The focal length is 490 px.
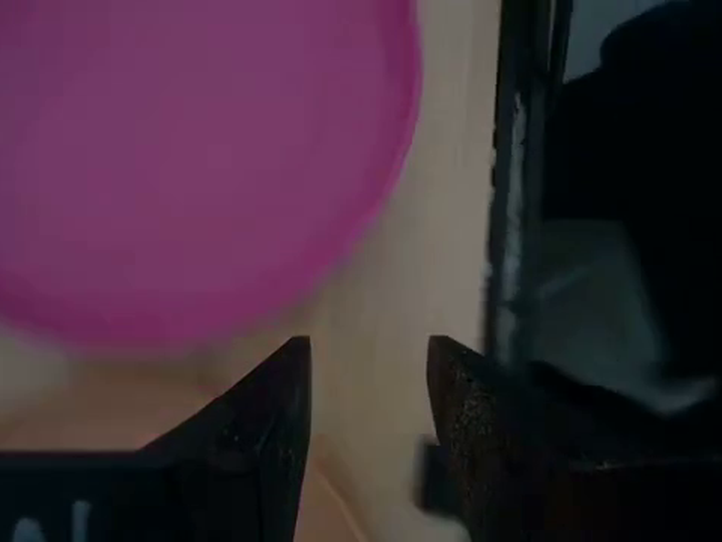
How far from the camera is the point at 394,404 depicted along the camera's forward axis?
0.619 ft

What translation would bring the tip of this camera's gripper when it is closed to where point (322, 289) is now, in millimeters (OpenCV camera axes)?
(-18, -13, 78)

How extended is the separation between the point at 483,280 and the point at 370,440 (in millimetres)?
76

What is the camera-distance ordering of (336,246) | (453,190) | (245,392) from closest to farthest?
(245,392) → (336,246) → (453,190)

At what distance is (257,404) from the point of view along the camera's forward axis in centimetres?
7.0

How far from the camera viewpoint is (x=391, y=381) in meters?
0.19

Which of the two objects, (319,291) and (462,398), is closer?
(462,398)

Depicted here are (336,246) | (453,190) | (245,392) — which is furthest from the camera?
(453,190)

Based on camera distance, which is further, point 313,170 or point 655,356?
point 655,356

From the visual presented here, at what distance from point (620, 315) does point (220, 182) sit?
0.554 ft

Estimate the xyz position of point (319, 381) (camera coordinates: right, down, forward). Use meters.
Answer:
(-0.016, 0.042, 0.185)

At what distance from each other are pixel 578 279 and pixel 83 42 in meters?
0.21

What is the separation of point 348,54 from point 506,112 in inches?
2.72

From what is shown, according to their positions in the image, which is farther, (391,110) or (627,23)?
(627,23)

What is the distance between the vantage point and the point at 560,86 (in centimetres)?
20.7

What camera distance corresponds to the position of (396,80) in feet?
0.58

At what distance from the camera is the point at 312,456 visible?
0.597ft

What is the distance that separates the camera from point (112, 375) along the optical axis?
173 mm

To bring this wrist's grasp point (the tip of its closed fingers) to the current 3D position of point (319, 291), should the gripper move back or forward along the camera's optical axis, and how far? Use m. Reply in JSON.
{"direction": "forward", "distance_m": 0.078}

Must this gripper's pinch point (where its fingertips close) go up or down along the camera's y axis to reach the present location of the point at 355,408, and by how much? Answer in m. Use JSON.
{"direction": "down", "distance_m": 0.032}

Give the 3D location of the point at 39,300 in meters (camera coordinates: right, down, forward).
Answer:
(-0.108, 0.010, 0.156)

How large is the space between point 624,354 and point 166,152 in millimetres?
199

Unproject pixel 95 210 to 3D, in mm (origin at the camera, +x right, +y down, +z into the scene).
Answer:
(-98, -22, 173)

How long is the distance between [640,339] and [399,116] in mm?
134

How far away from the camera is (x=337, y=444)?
18.4 centimetres

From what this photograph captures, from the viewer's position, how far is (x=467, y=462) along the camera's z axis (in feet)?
0.28

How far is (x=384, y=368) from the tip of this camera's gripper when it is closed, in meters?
0.08
